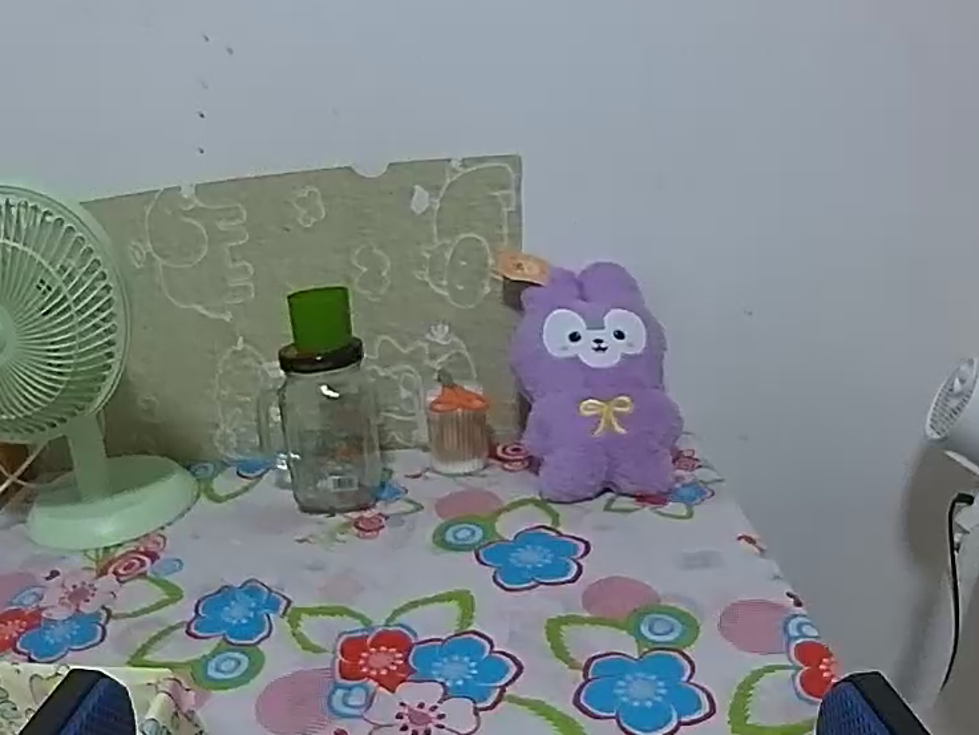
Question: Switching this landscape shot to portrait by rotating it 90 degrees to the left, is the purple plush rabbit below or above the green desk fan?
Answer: above

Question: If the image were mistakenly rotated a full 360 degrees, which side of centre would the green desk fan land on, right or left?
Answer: left

